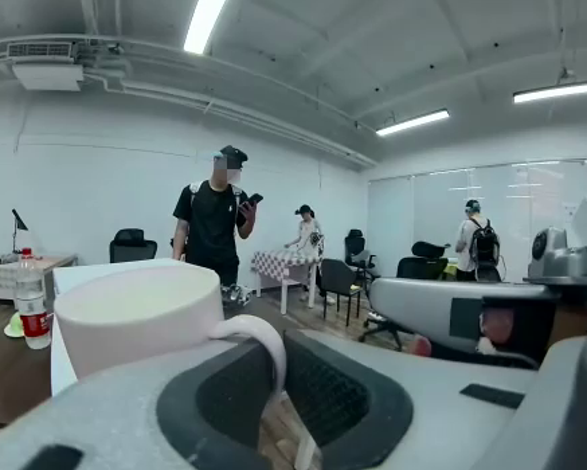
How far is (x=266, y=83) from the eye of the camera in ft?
8.729

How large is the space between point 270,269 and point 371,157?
362.8cm

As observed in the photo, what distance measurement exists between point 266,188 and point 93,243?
2.650 m

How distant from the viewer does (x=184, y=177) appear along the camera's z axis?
8.273 ft

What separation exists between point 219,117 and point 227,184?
2.220 meters

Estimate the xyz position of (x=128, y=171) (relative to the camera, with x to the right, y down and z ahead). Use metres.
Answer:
(-2.110, -0.825, 2.063)

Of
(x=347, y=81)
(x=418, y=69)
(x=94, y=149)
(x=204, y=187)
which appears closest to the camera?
(x=204, y=187)

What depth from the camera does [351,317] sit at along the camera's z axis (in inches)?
100.15

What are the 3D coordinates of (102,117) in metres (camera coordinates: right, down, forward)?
(-2.448, -1.542, 1.753)

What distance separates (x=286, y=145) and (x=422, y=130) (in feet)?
9.474

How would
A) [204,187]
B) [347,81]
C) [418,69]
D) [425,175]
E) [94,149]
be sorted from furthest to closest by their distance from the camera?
[425,175]
[347,81]
[418,69]
[94,149]
[204,187]

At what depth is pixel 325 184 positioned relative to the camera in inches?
161.29

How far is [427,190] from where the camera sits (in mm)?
3679

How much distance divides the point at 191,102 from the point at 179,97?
16.7cm

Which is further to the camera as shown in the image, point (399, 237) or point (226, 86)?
point (399, 237)

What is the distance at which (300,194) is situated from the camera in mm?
3715

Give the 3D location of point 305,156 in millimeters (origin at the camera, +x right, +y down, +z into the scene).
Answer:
(246, -1511, 3754)

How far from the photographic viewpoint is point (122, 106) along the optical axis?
1.893m

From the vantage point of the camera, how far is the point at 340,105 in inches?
145.11

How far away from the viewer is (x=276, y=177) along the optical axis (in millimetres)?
3393

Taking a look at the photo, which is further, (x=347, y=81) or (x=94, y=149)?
(x=347, y=81)

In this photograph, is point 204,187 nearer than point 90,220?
Yes

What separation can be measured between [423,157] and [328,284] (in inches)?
134.22
